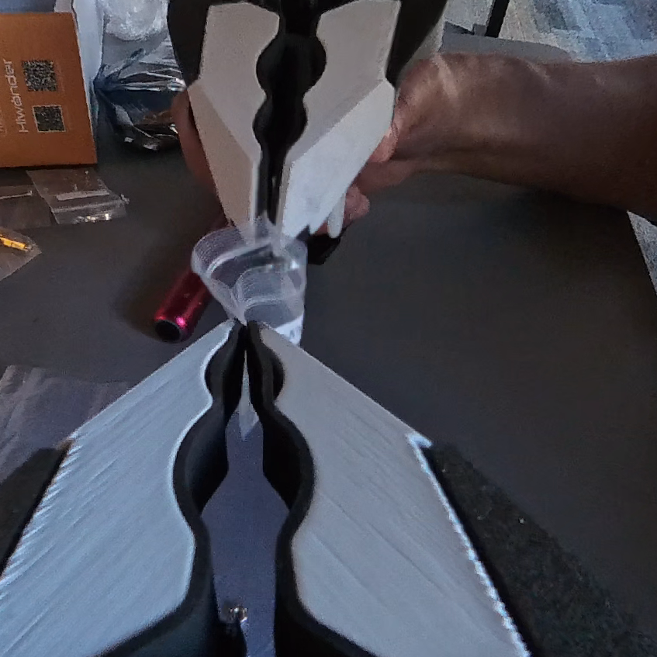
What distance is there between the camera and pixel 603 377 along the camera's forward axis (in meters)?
0.314

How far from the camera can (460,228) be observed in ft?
1.278

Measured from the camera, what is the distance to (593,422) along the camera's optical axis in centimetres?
29.1

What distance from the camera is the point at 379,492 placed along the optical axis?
0.086 meters

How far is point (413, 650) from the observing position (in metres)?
0.065

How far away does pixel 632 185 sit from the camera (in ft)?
1.275

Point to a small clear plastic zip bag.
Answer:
(251, 274)

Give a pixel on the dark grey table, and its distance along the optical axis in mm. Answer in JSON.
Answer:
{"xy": [436, 366], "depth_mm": 302}

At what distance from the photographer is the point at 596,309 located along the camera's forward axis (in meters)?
0.350

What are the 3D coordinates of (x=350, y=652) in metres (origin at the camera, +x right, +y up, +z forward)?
(0.002, -0.035, 0.065)

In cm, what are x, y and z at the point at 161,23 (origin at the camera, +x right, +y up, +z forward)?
(-14.8, 25.6, 55.0)

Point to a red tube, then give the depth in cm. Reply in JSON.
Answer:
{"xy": [182, 306], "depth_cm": 29.1}

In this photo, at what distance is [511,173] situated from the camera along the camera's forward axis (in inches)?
15.11
